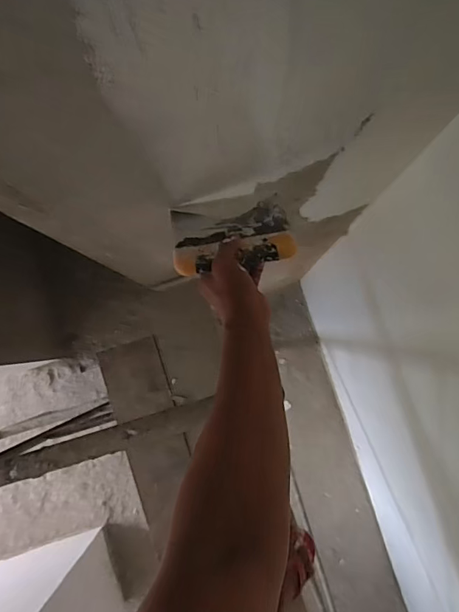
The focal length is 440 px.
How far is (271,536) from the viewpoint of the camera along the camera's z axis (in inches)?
13.11

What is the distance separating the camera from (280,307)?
2348 millimetres

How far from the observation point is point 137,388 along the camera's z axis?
1.107 metres

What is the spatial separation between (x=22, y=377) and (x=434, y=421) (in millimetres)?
2224

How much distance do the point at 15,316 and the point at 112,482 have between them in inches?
42.46

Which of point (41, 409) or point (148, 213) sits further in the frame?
point (41, 409)

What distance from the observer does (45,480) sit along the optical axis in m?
2.464

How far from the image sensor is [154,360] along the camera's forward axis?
109.2 cm

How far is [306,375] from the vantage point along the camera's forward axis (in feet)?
7.910

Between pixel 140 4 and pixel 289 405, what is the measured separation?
2.370 metres

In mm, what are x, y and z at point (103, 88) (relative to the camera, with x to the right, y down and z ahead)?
(-88, -152, 309)

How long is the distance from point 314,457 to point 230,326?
2193mm

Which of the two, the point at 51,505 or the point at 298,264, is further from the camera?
the point at 51,505

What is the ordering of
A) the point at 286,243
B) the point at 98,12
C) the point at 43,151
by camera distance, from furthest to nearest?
the point at 286,243, the point at 43,151, the point at 98,12

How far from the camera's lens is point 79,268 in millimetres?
2369

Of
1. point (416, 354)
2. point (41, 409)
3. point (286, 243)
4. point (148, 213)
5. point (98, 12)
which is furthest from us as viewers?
point (41, 409)

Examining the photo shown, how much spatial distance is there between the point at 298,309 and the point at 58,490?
1.652 meters

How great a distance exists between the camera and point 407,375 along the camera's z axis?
1137 millimetres

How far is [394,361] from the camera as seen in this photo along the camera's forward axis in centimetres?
120.1

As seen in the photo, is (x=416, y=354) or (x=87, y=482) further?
(x=87, y=482)

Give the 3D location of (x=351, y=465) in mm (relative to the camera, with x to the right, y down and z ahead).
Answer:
(649, 853, 2382)

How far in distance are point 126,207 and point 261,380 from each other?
0.907ft

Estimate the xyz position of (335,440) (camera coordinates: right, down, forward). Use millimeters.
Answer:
(571, 720, 2392)
